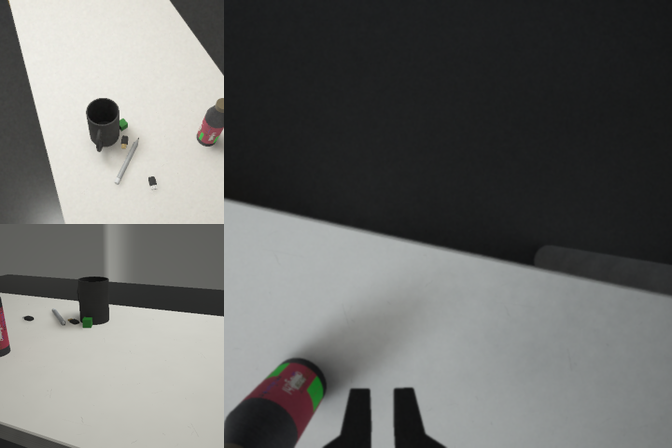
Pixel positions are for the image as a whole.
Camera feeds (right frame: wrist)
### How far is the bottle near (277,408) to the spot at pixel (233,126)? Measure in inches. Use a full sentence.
The estimated distance from the spot at pixel (233,126) to the bottle near (277,408) is 44.7 inches.

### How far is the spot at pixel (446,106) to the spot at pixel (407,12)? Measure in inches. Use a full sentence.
The estimated distance from the spot at pixel (407,12) to the spot at pixel (446,106) is 13.4 inches.

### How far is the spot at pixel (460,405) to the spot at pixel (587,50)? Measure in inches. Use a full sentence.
The estimated distance from the spot at pixel (587,50) to the spot at pixel (460,405) is 47.5 inches.

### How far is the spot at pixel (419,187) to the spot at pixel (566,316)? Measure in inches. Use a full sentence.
The estimated distance from the spot at pixel (566,316) to the spot at pixel (419,187) is 33.7 inches.

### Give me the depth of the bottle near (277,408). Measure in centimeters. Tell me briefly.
The bottle near (277,408) is at a depth of 23.8 centimeters.

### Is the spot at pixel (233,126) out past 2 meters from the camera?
No

